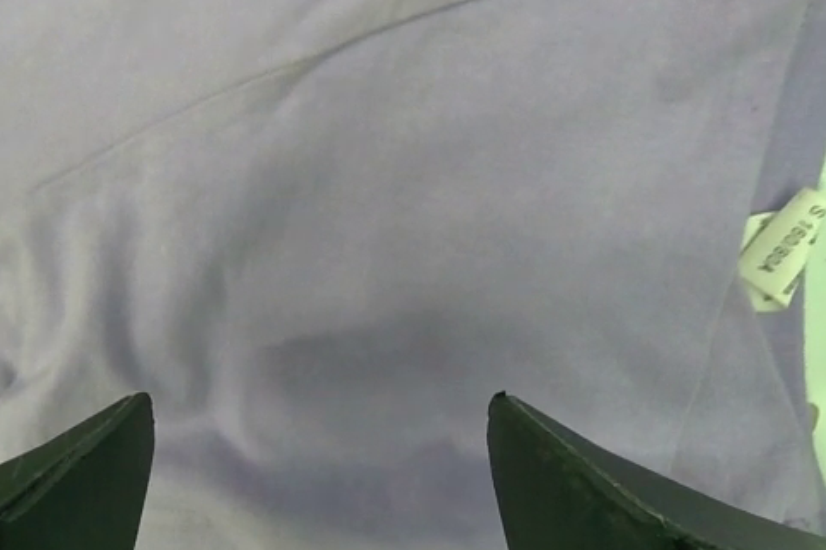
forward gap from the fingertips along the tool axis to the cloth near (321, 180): 2.4 inches
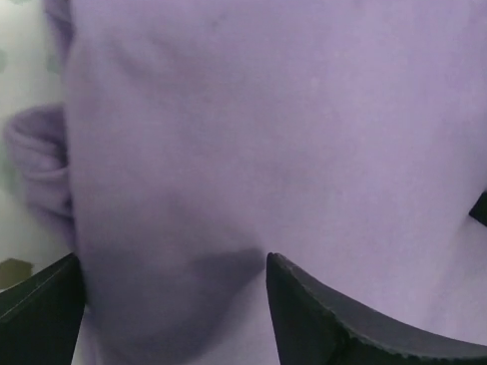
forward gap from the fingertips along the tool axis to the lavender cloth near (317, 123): 1.7 inches
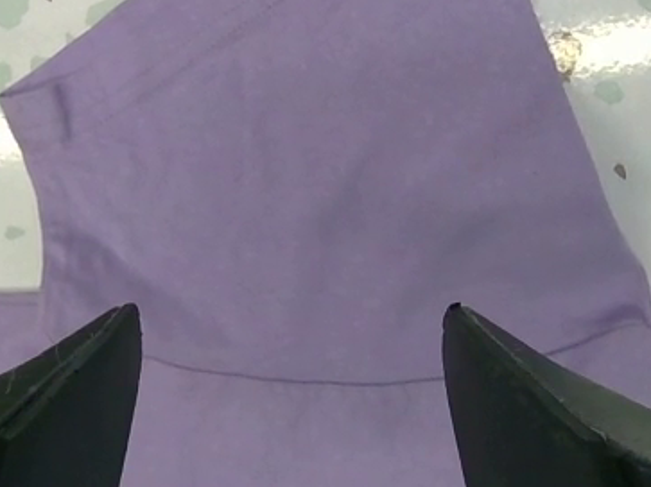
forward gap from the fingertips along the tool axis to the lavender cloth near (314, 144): 4.0 inches
